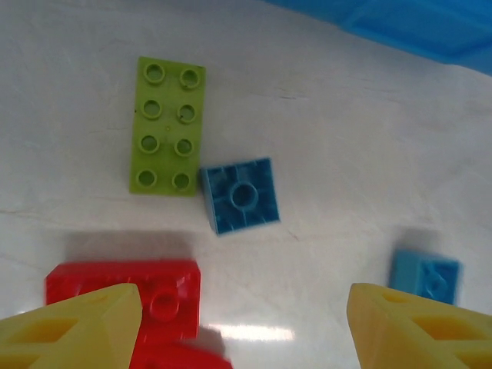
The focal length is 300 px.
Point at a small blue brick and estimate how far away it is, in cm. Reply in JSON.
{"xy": [240, 188], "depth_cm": 14.2}
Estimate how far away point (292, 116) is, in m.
0.17
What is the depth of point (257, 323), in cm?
17.1
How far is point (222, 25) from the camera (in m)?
0.15
